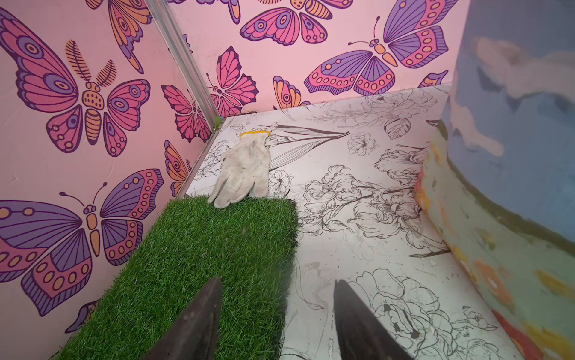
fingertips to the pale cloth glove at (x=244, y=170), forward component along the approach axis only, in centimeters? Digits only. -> 32.2
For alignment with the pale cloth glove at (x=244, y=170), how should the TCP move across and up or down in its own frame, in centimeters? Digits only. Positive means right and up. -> -7.1, -9.4
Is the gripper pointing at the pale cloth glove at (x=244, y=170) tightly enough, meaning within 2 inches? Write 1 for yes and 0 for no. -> 0
